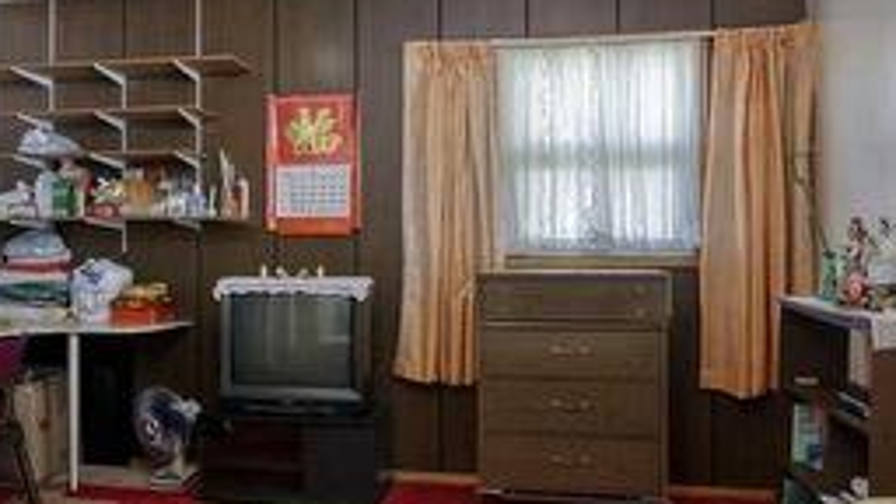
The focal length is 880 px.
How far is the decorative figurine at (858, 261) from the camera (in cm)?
292.9
